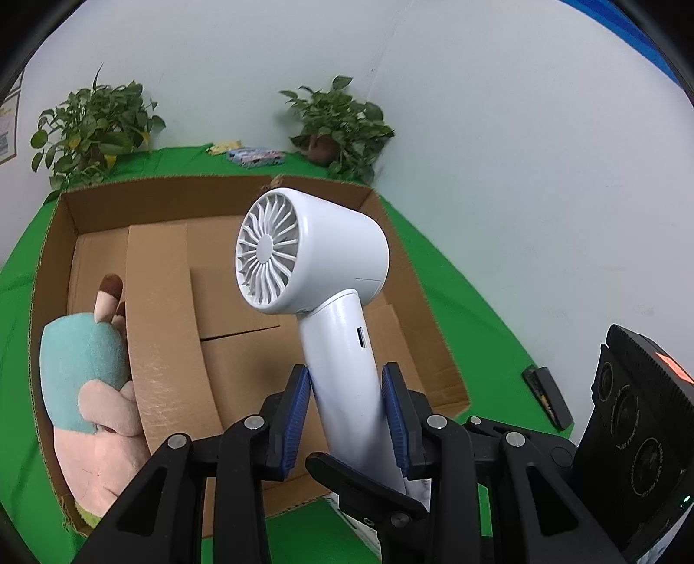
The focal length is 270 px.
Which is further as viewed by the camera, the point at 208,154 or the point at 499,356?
the point at 208,154

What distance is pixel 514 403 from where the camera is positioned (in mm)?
493

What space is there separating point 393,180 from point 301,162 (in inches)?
17.25

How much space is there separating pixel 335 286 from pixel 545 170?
785 millimetres

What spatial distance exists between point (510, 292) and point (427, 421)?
788 mm

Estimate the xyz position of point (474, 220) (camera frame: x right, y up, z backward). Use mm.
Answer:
(415, 258, -785)

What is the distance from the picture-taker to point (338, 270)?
116 millimetres

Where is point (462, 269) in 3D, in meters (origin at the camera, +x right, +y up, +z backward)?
(0.392, 0.100, -0.863)

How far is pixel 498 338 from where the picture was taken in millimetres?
649

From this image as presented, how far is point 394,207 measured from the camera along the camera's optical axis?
1.110 meters

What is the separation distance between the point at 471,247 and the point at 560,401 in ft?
1.844

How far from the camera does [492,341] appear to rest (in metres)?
0.629

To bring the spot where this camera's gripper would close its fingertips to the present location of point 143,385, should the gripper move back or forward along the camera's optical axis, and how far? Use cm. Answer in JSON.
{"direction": "forward", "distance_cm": 3.9}

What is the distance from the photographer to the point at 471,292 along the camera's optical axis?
2.549ft

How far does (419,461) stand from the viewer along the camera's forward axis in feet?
0.225

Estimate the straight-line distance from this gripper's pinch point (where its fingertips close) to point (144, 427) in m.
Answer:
0.183

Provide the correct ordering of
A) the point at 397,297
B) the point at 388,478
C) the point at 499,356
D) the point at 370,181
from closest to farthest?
1. the point at 388,478
2. the point at 397,297
3. the point at 499,356
4. the point at 370,181

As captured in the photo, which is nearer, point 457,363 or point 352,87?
point 457,363

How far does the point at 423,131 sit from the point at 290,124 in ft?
2.144

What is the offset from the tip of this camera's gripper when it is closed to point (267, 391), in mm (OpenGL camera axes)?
(-95, -74, -162)

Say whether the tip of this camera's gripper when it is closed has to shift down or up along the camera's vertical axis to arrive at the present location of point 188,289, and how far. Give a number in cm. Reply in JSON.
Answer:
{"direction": "up", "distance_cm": 4.5}

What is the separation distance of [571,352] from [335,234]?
0.792 m

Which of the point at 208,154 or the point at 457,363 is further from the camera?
the point at 208,154

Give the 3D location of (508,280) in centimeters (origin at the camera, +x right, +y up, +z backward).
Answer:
(48.8, 5.6, -71.5)

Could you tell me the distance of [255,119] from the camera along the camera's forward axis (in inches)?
39.08

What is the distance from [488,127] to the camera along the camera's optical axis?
65.1 centimetres

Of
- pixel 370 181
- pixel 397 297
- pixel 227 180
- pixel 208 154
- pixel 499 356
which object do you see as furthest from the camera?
pixel 370 181
